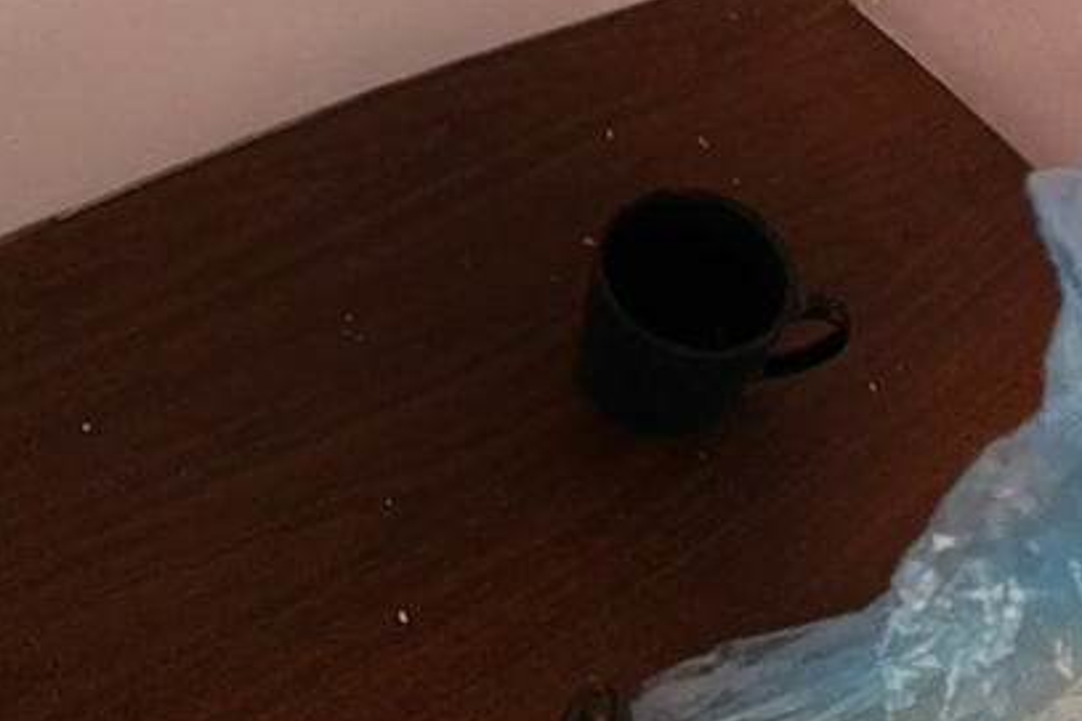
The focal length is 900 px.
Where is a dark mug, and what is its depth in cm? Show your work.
Position in the image: (695, 296)
Endpoints: (580, 362), (784, 253)
Apparent span = √((784 − 580)² + (362 − 253)²) = 231 px
Real span ≈ 10.6 cm
Depth = focal length × real span ÷ apparent span = 900 × 10.6 ÷ 231 = 41.3 cm
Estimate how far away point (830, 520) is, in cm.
41.1
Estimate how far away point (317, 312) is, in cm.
43.4
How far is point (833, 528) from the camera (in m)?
0.409
